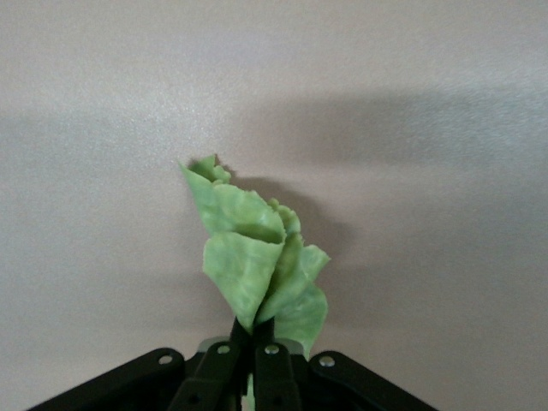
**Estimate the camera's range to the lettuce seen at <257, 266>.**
5.5 in.

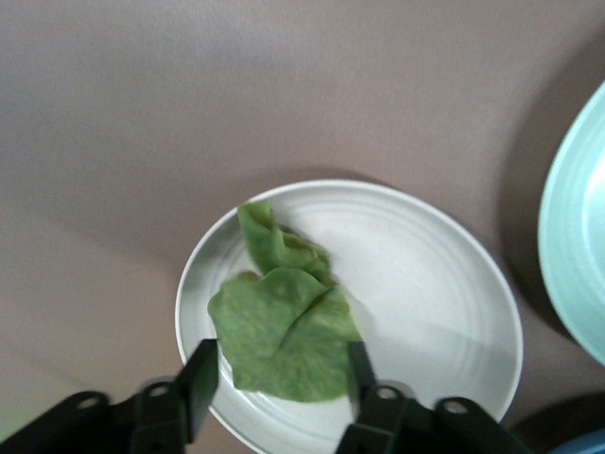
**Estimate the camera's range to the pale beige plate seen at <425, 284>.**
8.0 in.

